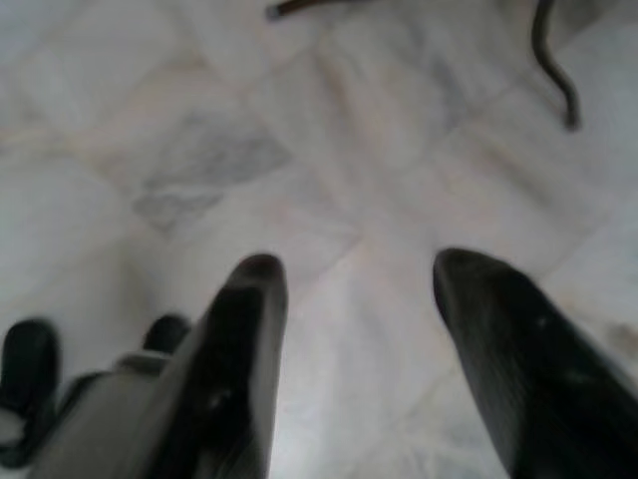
- Let me know the depth of the spot at pixel (369,424). [mm]
- 666 mm.
- Estimate depth: the spot at pixel (314,58). [mm]
- Looks like 755 mm.
- Tell me how far into the scene the spot at pixel (220,200) sits, measured from the camera. [mm]
- Approximately 664 mm.
- Measure how far the spot at pixel (314,58) and the spot at pixel (345,360) are from each other. [mm]
- That's roughly 549 mm.
- Find the depth of the spot at pixel (173,279). [mm]
- I'd say 633 mm.
- The spot at pixel (258,110) — depth? [mm]
- Maybe 699 mm.
